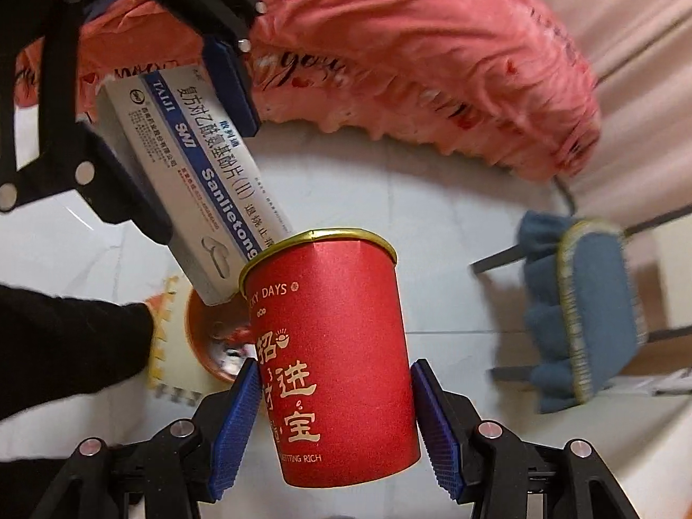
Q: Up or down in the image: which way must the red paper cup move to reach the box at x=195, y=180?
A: Up.
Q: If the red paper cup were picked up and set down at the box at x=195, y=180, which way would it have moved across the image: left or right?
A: Left.
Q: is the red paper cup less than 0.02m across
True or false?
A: False.
